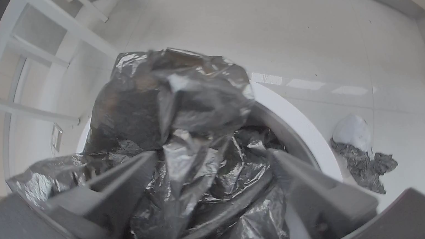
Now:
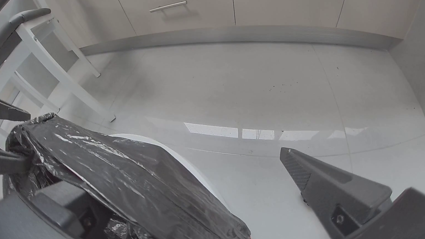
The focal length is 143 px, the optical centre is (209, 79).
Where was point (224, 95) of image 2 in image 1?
[256, 31]
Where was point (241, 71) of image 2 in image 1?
[272, 7]
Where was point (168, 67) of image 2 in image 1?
[187, 1]
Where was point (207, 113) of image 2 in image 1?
[237, 50]
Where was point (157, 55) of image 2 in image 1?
out of view
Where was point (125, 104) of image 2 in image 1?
[141, 45]
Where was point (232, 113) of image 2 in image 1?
[265, 51]
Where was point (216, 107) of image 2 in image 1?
[247, 44]
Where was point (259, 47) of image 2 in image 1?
out of view
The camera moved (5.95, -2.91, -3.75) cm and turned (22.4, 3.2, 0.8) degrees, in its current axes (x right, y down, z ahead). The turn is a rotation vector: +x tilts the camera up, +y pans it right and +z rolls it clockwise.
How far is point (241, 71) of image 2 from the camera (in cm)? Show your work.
In image 1: (272, 7)
Lens distortion: too large to triangulate
Depth ≈ 49.7 cm
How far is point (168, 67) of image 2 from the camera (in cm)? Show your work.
In image 1: (187, 1)
Lens distortion: too large to triangulate
Depth ≈ 59.0 cm
